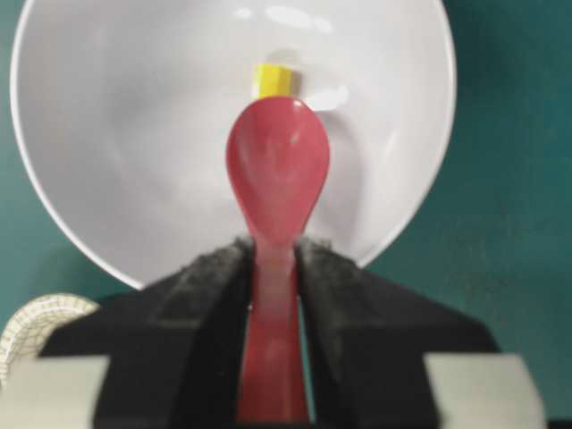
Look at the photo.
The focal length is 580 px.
**Depth estimate for pixel (289,53), please. (Unit: centimeters) Reply in plain English.**
Its depth is about 23.0 cm.

**In terms of distance to the camera, which is greater: pixel (58,243) or the spoon located at (278,171)? Reply in plain English.**
It would be pixel (58,243).

**What distance is the yellow block located at (278,79) from the camera at? (Unit: centimeters) Reply in plain English.**
The depth is 22.4 cm.

**How far away does pixel (385,391) sit from the point where this was shot? (Unit: centimeters) Reply in plain English.**
I'd estimate 7.8 cm.

**Distance of pixel (199,103) from camera < 10 cm? True or false?**
False.

**Depth reading at pixel (371,174)? (Unit: centimeters) Reply in plain English.**
About 21.1 cm.

**From the camera, how far is pixel (514,326)? (Unit: centimeters) Reply in plain English.**
It's about 26.5 cm away.

